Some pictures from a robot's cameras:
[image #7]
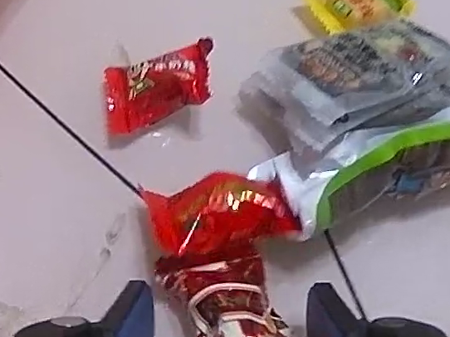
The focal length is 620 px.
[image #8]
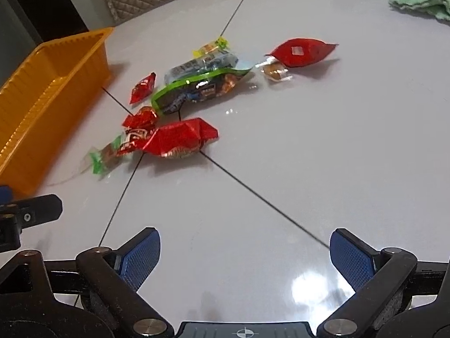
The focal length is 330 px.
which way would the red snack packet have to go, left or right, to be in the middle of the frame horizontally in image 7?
right
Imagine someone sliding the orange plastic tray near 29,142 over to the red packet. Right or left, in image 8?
right
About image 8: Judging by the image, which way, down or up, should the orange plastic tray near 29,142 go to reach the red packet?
up
